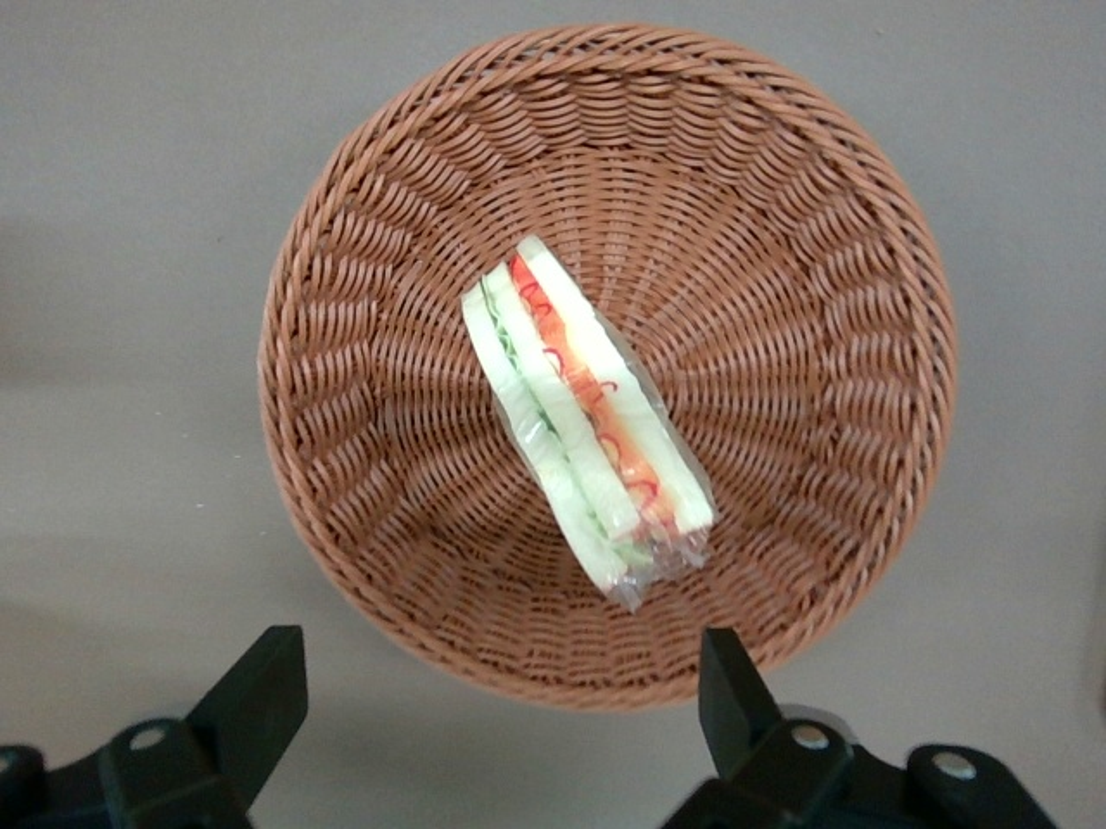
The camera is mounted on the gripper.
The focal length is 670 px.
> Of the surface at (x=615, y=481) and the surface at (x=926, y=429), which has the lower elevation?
the surface at (x=926, y=429)
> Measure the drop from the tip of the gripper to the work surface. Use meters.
0.185 m
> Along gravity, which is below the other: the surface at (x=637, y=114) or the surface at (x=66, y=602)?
the surface at (x=66, y=602)
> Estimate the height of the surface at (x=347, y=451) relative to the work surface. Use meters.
0.028 m
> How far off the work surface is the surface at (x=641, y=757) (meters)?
0.000 m
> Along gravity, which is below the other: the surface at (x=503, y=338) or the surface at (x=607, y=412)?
the surface at (x=503, y=338)
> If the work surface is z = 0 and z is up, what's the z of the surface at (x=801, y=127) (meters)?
0.059 m
